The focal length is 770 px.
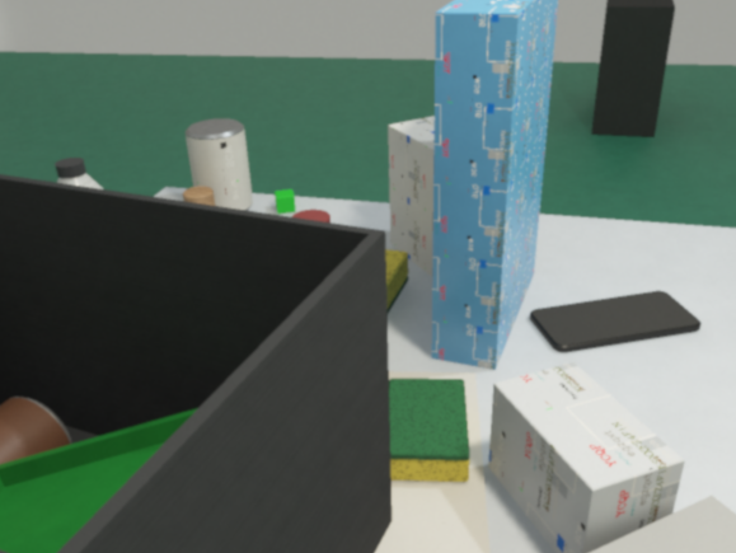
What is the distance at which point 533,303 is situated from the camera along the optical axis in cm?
78.6

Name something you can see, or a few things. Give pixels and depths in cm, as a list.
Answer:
- phone [613, 320]: 73.5 cm
- box [488, 159]: 59.9 cm
- sponge [429, 430]: 57.2 cm
- can [220, 160]: 96.6 cm

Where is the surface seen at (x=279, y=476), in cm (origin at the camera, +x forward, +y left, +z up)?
(35.0, 4.1, -9.2)

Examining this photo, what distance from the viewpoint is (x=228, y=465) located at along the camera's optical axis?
12.00 inches

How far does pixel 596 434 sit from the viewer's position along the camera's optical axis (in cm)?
48.7

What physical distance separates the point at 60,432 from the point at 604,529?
0.376 meters

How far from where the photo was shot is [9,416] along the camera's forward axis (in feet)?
1.752

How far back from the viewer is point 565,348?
2.302ft

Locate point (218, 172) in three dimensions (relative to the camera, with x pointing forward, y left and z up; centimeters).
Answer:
(97.2, 18.8, 13.0)

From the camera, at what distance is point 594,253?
0.877 metres

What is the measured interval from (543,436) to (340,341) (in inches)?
6.74

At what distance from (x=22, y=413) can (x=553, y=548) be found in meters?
0.378

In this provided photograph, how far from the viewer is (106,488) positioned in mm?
448

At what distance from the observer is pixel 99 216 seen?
0.500m
